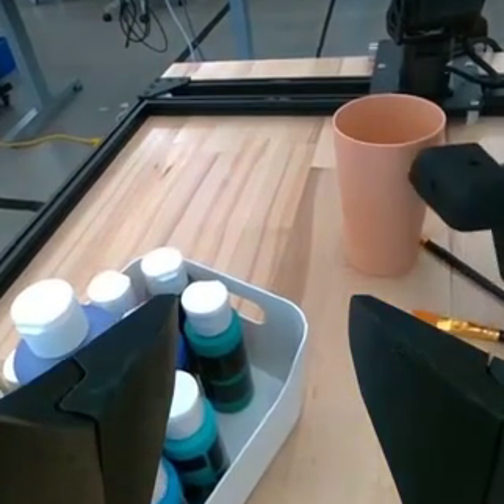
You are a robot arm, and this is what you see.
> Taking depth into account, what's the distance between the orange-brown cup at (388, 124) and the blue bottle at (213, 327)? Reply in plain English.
About 21.3 centimeters.
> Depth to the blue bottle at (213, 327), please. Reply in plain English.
The camera is 29.2 centimeters from the blue bottle at (213, 327).
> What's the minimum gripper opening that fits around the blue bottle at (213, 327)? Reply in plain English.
That'd be about 3.2 centimeters.
